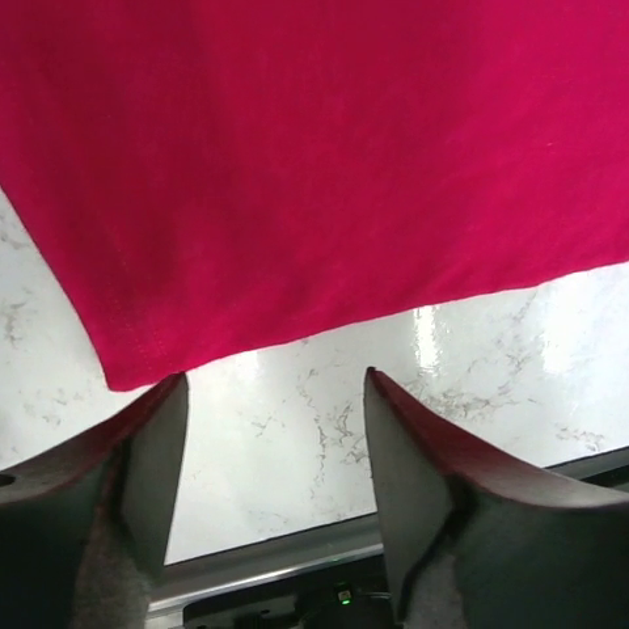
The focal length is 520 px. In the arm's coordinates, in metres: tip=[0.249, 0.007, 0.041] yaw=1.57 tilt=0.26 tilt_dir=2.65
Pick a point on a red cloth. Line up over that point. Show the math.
Red cloth: pixel (236, 176)
Spot straight below the gripper: (263, 314)
Offset right in the image ≈ -0.007 m
Offset up in the image ≈ 0.050 m
Image right, in the arm's axes = (cos(yaw), sin(yaw)) = (cos(1.57), sin(1.57)) = (0.001, 1.000)
Image up, in the arm's axes = (-sin(yaw), cos(yaw)) = (-1.000, 0.001)
Move = offset right · image right + offset up · image up = -0.007 · (0.001, 1.000) + 0.050 · (-1.000, 0.001) = (-0.050, -0.007) m
New position = tip + move = (0.249, 0.007) + (-0.050, -0.007) = (0.199, 0.000) m
Distance to move = √((-0.050)² + (-0.007)²) = 0.050 m
Lined up before the move (within 0.02 m)? 0.050 ≥ 0.02, so no
